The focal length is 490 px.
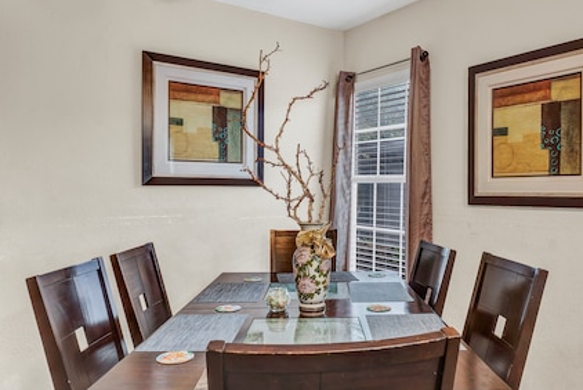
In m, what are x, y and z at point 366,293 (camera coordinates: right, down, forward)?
(0.35, 0.45, 2.19)

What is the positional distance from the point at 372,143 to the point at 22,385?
2658 millimetres

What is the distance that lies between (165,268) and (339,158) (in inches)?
56.8

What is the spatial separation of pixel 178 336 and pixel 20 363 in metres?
1.70

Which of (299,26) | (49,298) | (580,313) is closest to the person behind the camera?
(49,298)

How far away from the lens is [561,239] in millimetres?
2340

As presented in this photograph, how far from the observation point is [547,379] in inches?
94.1

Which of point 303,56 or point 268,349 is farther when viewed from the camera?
point 303,56

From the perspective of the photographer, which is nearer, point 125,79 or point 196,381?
point 196,381

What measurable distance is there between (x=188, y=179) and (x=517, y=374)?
2398mm

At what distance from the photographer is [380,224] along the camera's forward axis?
11.9ft

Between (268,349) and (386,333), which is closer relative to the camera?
(268,349)

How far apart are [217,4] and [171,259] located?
173cm

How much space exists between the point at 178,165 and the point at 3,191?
3.13ft

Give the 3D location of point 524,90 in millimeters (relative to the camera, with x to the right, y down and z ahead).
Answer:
(1239, -555, 2503)

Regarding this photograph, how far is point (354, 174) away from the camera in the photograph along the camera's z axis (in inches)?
150

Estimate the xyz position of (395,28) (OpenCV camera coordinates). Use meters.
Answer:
(0.74, -1.16, 3.40)

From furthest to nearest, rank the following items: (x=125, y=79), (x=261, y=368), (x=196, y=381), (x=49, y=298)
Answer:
1. (x=125, y=79)
2. (x=49, y=298)
3. (x=196, y=381)
4. (x=261, y=368)

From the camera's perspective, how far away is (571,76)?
7.51 feet

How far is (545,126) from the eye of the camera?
240cm

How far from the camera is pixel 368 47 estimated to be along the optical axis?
144 inches

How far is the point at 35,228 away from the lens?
287 cm

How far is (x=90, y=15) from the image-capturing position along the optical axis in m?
3.02
